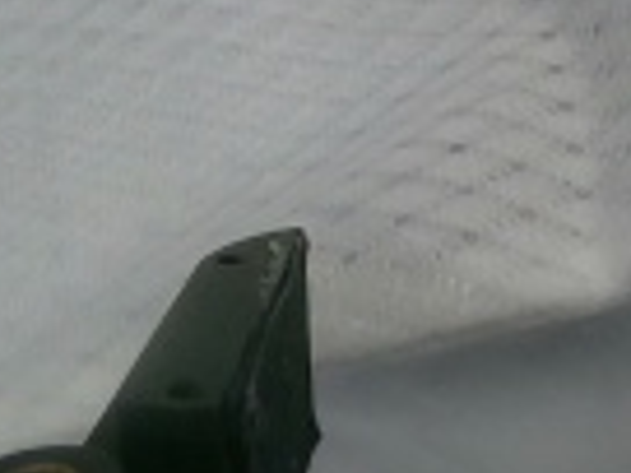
What's the distance from my viewpoint to the spot at pixel (521, 127), in inches? Answer in a sentence.
=> Measured from the camera, the spot at pixel (521, 127) is 5.1 inches away.
what is distance of the spot at pixel (229, 289) to the camera
I need it in inches. Answer in a sentence.
=> The spot at pixel (229, 289) lies at roughly 3.6 inches from the camera.
How far away does the spot at pixel (359, 146) sit from the point where this was shot, in inches? Answer in a sentence.
=> As far as I can tell, the spot at pixel (359, 146) is 5.4 inches from the camera.
Given the spot at pixel (563, 44) and the spot at pixel (62, 141), return the one farther from the camera. Answer in a sentence.
=> Measured from the camera, the farther of the spot at pixel (563, 44) and the spot at pixel (62, 141) is the spot at pixel (62, 141).
The spot at pixel (155, 201) is how far from the camera, in inches? Answer in a sentence.
=> In this image, the depth of the spot at pixel (155, 201) is roughly 5.7 inches.
please estimate depth for the spot at pixel (447, 164)
I need it in inches. Answer in a sentence.
=> From the lens, the spot at pixel (447, 164) is about 5.1 inches away.
